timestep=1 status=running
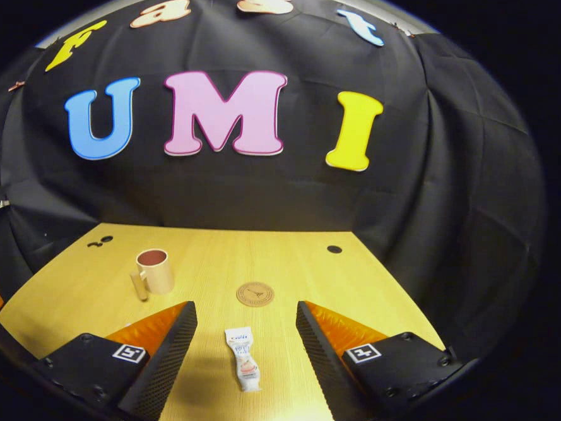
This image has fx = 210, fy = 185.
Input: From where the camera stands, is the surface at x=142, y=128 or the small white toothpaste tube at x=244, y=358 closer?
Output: The small white toothpaste tube at x=244, y=358 is closer.
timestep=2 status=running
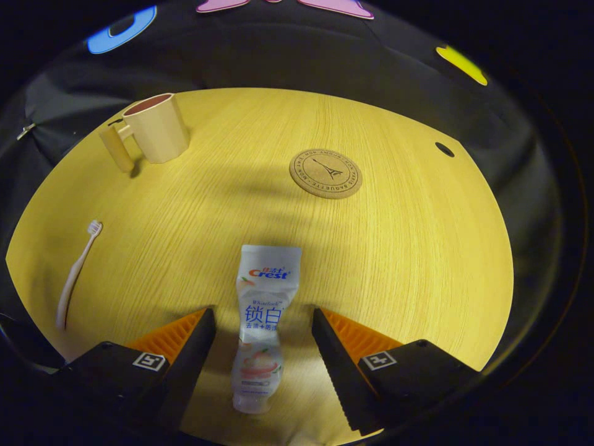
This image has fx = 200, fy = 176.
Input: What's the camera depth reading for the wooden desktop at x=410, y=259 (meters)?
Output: I'd estimate 0.190 m.
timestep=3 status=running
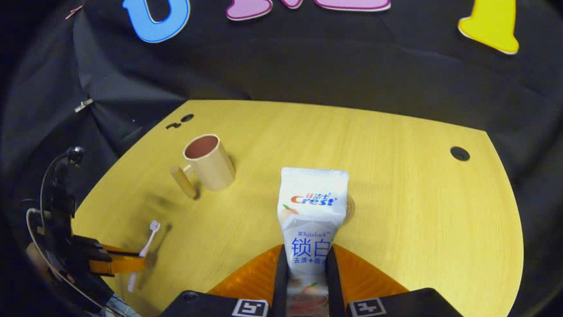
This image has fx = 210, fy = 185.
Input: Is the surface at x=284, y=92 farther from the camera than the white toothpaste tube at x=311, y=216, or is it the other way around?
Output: I think the surface at x=284, y=92.
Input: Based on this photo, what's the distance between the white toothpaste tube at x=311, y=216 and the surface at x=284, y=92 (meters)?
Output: Approximately 0.553 m.
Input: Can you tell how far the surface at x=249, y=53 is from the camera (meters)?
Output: Maybe 0.495 m.
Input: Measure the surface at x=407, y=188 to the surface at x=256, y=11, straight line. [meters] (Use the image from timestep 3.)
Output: 0.539 m
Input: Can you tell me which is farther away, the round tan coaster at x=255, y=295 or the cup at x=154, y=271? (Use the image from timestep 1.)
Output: The round tan coaster, it's more distant.
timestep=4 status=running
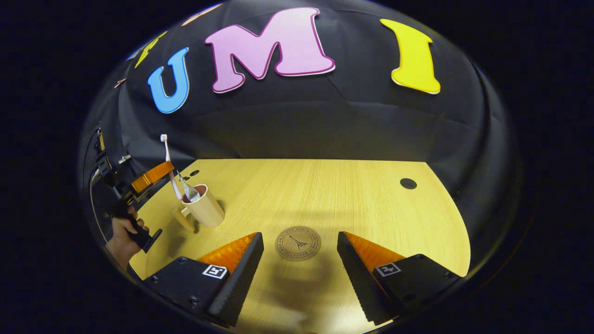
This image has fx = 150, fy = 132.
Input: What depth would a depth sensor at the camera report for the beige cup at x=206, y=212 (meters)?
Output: Estimated at 0.285 m.
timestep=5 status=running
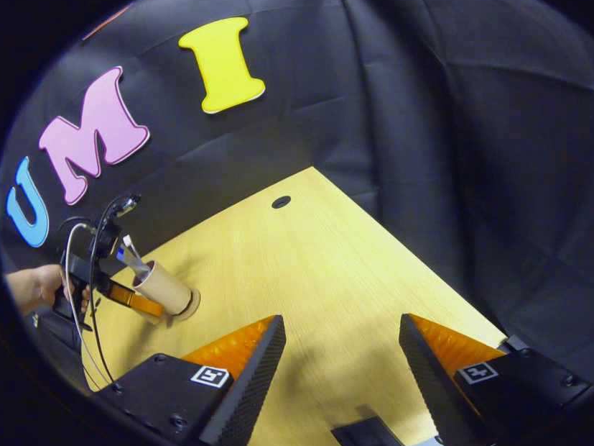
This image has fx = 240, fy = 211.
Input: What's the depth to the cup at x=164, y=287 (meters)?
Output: Around 0.350 m.
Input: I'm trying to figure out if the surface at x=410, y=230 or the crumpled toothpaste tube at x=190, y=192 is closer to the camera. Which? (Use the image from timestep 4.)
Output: Going with the surface at x=410, y=230.
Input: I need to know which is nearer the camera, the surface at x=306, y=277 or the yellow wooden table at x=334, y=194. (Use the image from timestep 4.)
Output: The surface at x=306, y=277.
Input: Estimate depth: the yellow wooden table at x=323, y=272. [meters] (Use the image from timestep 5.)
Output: The yellow wooden table at x=323, y=272 sits about 0.344 m away.
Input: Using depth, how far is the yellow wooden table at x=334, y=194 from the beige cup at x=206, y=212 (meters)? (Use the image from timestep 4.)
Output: Around 0.314 m, point to point.
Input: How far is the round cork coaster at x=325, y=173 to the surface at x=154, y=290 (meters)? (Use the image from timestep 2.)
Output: About 0.242 m apart.
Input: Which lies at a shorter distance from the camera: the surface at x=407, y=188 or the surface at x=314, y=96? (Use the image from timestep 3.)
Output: I'd say the surface at x=407, y=188.
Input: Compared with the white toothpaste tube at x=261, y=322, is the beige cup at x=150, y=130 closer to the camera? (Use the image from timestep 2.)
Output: no
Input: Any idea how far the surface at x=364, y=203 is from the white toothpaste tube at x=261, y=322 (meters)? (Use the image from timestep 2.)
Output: About 0.179 m.
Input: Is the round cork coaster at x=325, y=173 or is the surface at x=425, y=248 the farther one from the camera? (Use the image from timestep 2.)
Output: The round cork coaster at x=325, y=173 lies farther out.
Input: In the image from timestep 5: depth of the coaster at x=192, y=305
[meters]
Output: Its depth is about 0.392 m.
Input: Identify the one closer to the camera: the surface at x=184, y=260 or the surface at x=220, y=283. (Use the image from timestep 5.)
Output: The nearer one is the surface at x=220, y=283.
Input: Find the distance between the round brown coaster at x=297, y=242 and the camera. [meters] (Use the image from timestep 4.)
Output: I'd estimate 0.257 m.
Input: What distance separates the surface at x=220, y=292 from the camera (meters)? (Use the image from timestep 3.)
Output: It's 0.078 m away.
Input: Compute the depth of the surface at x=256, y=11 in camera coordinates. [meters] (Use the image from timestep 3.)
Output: 0.363 m or so.
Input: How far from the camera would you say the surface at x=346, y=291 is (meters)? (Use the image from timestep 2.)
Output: That's 0.166 m.
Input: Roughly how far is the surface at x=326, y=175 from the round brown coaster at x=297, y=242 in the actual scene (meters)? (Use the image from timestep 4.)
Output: The distance is about 0.248 m.
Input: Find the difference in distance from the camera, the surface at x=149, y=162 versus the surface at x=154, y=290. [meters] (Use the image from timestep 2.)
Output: Looks like 0.086 m.
